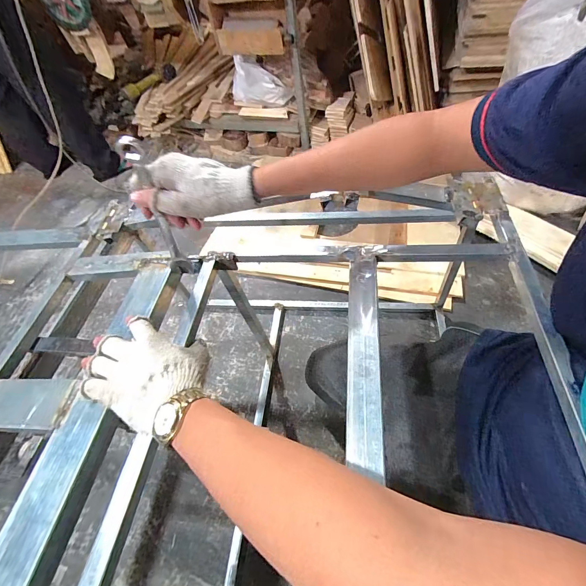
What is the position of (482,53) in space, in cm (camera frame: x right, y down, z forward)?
(64.3, -81.2, 95.6)

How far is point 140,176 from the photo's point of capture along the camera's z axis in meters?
0.37

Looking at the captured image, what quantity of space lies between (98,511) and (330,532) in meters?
0.77

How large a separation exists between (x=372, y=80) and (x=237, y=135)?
2.084ft

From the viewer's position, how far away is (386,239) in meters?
0.98

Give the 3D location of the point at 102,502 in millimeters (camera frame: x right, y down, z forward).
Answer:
(-404, 446, 733)

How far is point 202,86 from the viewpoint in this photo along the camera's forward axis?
136.8 cm

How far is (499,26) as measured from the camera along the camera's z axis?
885 millimetres

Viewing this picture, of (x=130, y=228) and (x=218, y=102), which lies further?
(x=218, y=102)

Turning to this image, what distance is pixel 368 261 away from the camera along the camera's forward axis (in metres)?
0.45

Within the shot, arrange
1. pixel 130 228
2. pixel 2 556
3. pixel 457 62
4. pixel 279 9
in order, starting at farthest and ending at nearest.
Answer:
1. pixel 457 62
2. pixel 279 9
3. pixel 130 228
4. pixel 2 556

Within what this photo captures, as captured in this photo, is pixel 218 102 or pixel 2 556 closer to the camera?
pixel 2 556

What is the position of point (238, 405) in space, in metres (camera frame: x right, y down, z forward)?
(-0.129, 0.275, 0.803)

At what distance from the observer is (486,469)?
39.0 cm

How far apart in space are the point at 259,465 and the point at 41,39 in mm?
1944

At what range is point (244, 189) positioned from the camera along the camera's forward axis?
1.236 feet

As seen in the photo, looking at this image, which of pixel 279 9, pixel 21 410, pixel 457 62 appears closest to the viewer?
pixel 21 410

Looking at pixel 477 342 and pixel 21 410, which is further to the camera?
pixel 477 342

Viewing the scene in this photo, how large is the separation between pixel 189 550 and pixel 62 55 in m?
1.90

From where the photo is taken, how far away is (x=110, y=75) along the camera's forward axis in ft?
4.24

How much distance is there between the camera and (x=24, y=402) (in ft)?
1.41

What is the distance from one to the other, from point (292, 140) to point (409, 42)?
0.55 metres

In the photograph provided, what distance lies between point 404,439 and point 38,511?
18.11 inches
